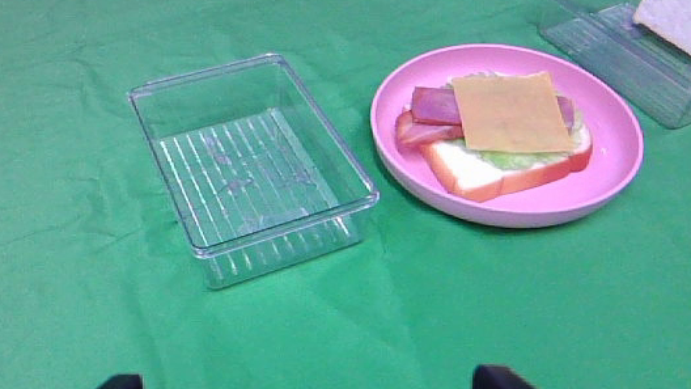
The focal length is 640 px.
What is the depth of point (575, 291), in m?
0.446
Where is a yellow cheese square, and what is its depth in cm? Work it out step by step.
Position in the image: (511, 113)
Edge pixels: (461, 115), (560, 111)
Apparent span = √((560 − 461)² + (115 − 111)²) = 99 px
True span ≈ 7.9 cm
Depth = focal length × true span / apparent span = 640 × 7.9 / 99 = 51.1 cm
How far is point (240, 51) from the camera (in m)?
0.639
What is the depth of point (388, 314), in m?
0.433
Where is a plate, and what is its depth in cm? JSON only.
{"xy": [563, 201], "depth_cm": 49.6}
